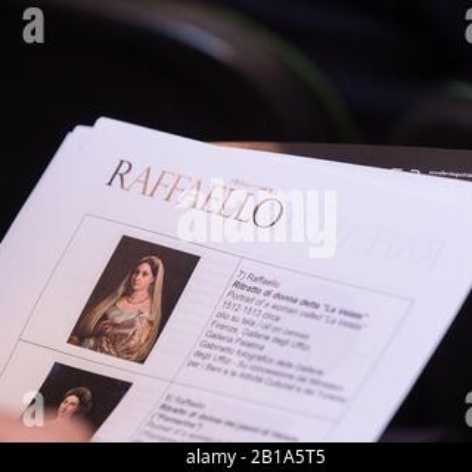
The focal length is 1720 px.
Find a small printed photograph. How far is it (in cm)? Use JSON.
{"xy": [133, 300], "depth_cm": 85.3}
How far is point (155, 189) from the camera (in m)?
0.876
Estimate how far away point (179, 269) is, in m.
0.849
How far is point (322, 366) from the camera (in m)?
0.797
